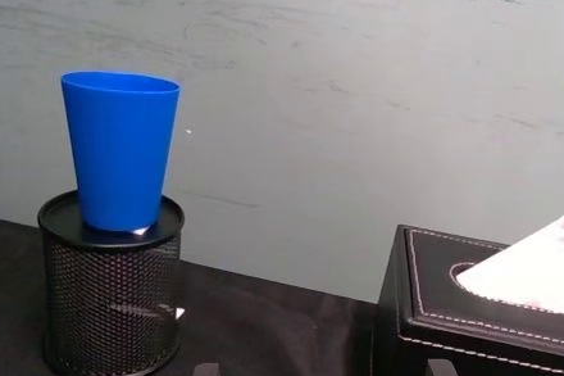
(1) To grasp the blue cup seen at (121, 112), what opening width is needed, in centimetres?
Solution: It measures about 5.1 cm.
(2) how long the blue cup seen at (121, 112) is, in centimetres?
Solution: Maybe 9.5 cm.
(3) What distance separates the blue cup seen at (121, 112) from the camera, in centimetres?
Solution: About 25.5 cm from the camera.
